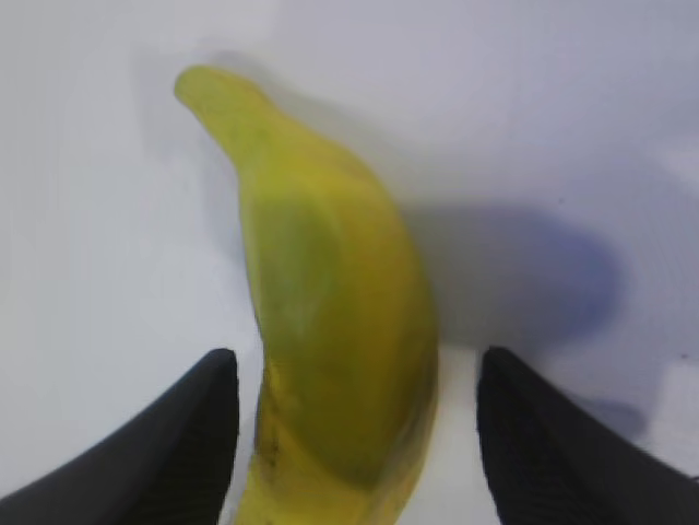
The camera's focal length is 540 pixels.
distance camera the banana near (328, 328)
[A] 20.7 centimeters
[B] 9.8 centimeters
B

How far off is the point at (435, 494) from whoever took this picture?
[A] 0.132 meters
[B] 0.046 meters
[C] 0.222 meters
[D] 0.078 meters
A

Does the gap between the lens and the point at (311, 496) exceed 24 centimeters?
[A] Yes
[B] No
B

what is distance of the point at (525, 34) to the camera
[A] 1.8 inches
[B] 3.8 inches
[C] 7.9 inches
B

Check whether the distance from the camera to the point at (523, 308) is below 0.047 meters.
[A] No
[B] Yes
A

